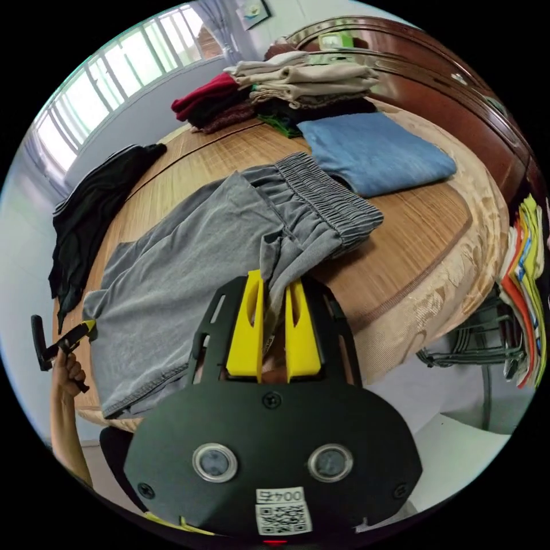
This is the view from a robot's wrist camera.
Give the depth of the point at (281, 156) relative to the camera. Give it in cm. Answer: 25.7
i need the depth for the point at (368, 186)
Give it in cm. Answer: 16.4
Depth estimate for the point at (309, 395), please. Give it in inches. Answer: 1.8
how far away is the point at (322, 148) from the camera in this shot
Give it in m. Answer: 0.196
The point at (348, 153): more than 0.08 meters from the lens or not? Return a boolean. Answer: true
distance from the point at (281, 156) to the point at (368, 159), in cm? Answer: 16.6
